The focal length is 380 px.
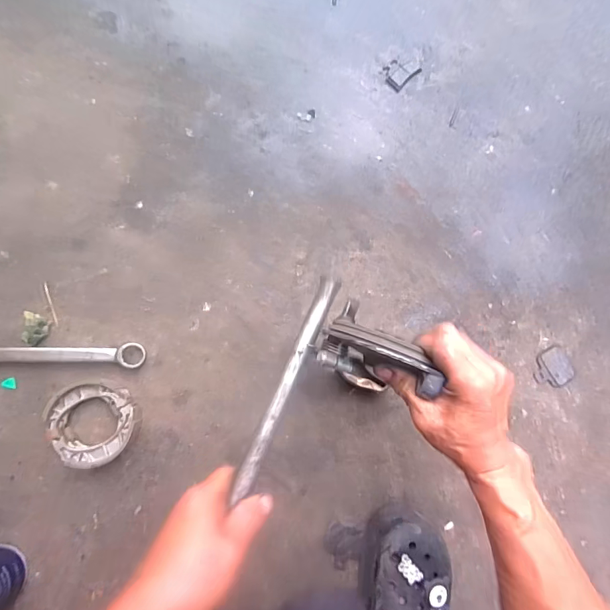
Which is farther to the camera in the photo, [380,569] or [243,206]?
[243,206]

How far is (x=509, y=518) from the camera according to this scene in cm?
29.3

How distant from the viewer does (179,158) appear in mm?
504

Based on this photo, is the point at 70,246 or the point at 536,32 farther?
the point at 536,32

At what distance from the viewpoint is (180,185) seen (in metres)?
0.500

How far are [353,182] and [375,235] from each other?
3.13 inches

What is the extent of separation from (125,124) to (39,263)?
214 millimetres

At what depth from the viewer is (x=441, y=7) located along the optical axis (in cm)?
55.3

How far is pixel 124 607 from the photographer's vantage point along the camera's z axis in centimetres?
22.8

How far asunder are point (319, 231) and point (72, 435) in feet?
1.309

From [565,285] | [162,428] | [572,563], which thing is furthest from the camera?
[565,285]

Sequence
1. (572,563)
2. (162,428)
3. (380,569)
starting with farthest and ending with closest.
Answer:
1. (162,428)
2. (380,569)
3. (572,563)

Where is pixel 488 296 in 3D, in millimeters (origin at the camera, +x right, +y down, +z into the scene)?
(249, -11, 511)

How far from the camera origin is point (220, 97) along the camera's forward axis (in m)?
0.521

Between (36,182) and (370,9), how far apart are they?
1.716ft

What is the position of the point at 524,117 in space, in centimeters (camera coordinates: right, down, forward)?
(31.9, -27.3, 54.8)

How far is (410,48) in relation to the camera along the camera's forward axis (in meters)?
0.548

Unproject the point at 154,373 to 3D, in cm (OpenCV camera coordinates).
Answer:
(-19.1, 8.7, 48.0)

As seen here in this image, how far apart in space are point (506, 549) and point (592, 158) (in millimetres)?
541

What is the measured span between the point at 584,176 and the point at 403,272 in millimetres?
304

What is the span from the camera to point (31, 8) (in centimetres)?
50.6

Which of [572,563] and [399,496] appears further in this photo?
[399,496]

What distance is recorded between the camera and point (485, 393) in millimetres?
294
